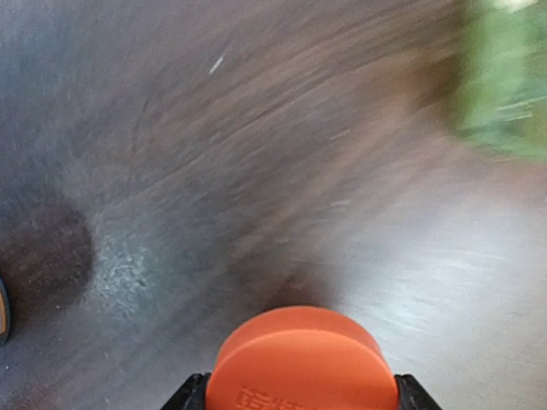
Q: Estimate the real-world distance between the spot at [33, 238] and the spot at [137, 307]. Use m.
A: 0.056 meters
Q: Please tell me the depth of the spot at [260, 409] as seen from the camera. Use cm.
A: 7.9 centimeters
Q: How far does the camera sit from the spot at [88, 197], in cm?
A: 12.9 centimeters
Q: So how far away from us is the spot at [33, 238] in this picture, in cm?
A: 12.9 centimeters
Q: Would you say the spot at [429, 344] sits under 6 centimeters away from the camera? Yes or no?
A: no
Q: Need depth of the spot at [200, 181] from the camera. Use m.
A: 0.129 meters
